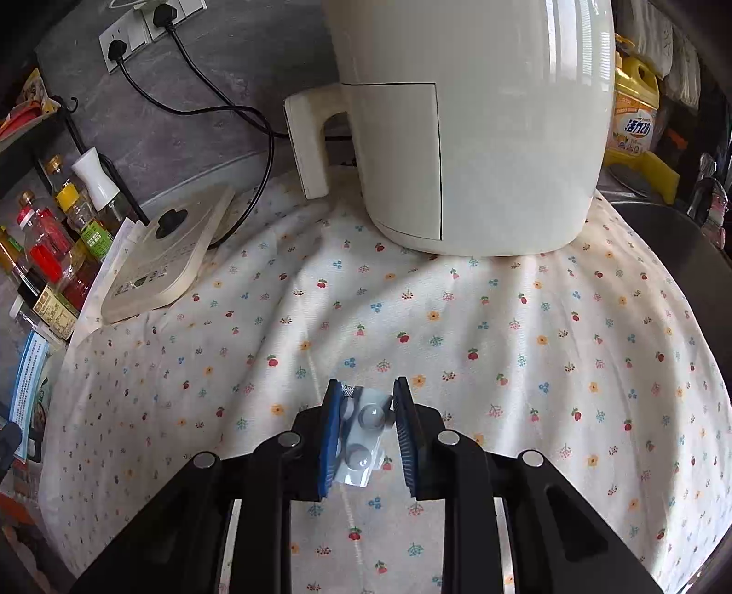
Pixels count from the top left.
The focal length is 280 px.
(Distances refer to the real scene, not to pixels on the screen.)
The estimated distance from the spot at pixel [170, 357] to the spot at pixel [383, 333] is 7.1 inches.
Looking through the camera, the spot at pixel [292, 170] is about 13.0 inches away.
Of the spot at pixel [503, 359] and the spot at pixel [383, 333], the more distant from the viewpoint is the spot at pixel [383, 333].
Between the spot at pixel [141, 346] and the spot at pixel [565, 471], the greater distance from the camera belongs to the spot at pixel [141, 346].
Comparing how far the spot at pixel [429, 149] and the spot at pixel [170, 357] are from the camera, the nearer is the spot at pixel [429, 149].
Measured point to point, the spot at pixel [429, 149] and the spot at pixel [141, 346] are 11.7 inches apart.
